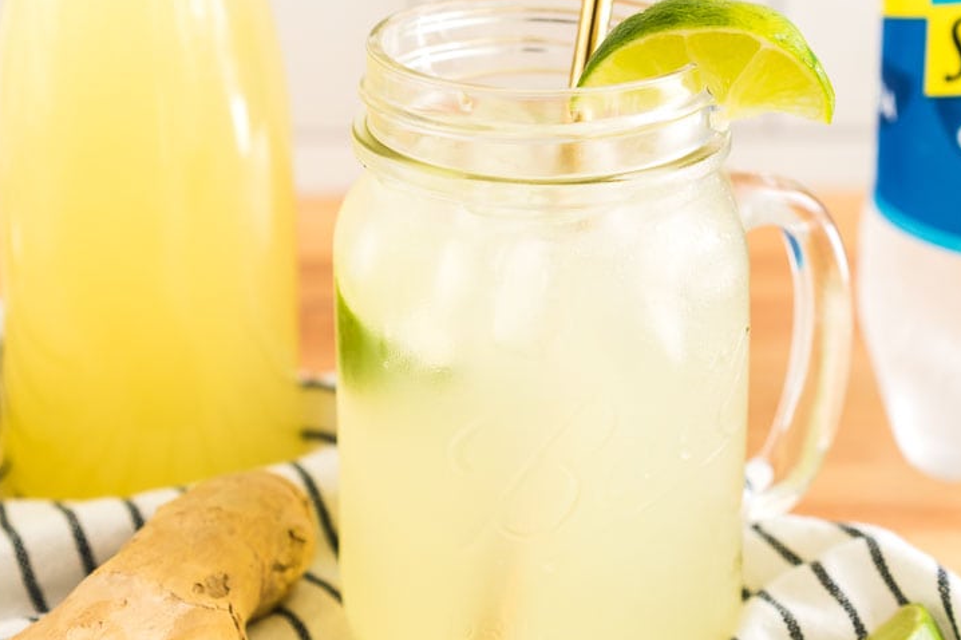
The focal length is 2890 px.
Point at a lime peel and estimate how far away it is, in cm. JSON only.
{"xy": [722, 55], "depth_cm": 55.3}
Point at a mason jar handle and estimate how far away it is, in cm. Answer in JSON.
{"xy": [809, 342], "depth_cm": 61.5}
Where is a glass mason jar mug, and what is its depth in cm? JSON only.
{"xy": [553, 368], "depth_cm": 54.9}
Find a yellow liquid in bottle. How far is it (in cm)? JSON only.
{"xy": [142, 166], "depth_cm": 61.3}
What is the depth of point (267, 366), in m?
0.65
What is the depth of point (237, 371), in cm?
63.9
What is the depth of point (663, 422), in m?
0.56
